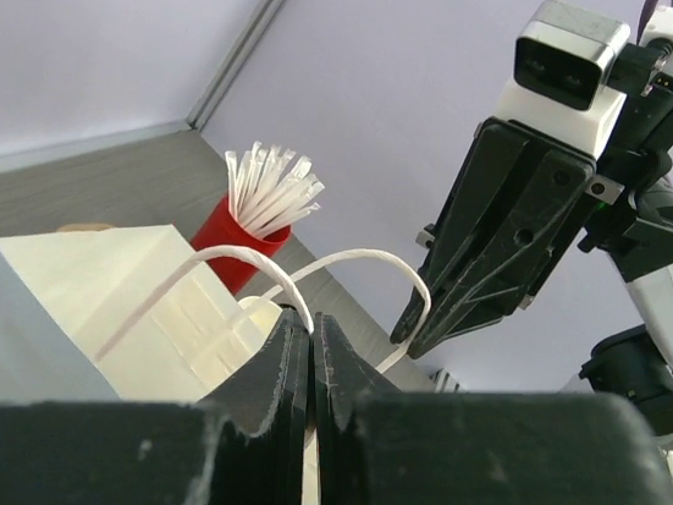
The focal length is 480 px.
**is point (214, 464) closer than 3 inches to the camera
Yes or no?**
Yes.

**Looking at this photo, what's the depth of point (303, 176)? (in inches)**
26.9

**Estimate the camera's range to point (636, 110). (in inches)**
11.3

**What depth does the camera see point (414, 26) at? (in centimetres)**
78.3

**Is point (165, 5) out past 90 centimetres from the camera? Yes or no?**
No.

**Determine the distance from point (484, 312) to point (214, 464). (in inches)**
10.3

